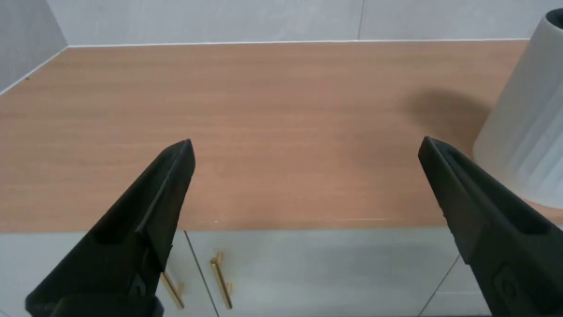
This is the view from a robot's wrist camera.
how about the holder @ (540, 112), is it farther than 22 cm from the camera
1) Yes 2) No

1

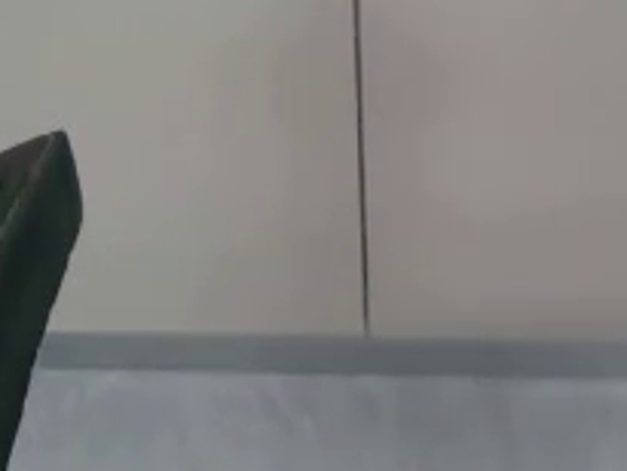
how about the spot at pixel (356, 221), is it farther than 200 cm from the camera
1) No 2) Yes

1

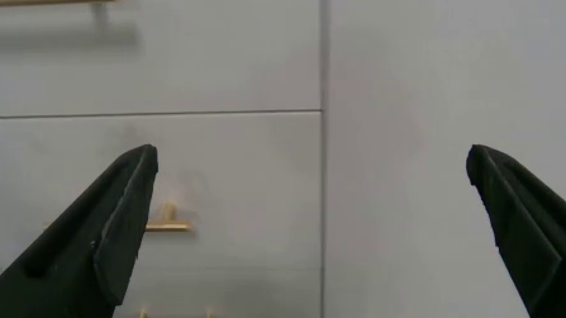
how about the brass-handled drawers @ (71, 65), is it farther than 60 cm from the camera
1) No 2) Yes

1

